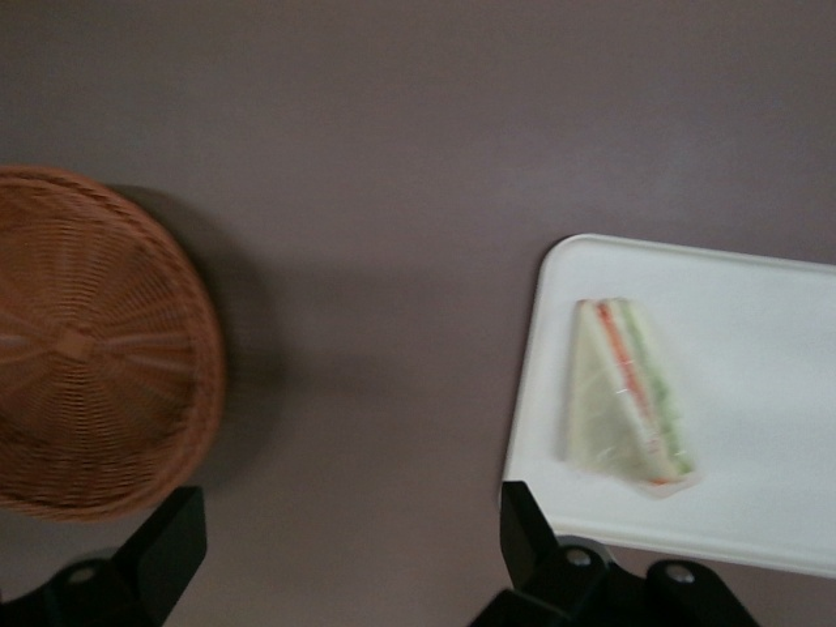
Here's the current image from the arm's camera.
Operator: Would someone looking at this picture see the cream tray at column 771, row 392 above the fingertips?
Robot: Yes.
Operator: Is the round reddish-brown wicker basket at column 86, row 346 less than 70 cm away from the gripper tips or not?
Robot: Yes.
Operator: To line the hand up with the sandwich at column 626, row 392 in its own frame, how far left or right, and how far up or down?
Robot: Right 18.7 cm, down 5.2 cm.
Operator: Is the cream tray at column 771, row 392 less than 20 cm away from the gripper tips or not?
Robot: No.
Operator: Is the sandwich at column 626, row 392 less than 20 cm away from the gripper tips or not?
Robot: No.
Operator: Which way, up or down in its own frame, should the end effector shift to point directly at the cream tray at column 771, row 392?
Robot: Down.
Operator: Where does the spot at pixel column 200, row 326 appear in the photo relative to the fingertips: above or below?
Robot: Above.
